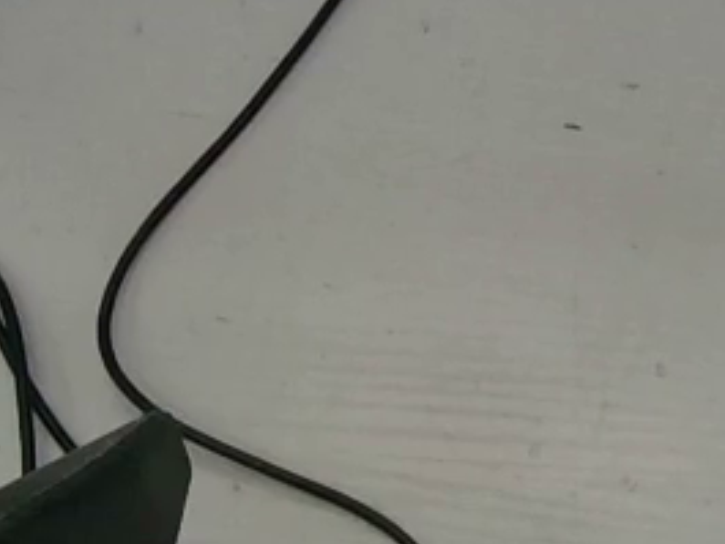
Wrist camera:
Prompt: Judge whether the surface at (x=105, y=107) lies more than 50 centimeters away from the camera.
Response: No

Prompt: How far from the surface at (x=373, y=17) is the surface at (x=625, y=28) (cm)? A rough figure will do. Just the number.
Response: 7

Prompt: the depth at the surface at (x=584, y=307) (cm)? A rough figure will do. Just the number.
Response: 29

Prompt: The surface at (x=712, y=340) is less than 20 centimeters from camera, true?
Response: No

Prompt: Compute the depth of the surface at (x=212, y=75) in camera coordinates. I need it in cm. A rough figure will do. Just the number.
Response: 32

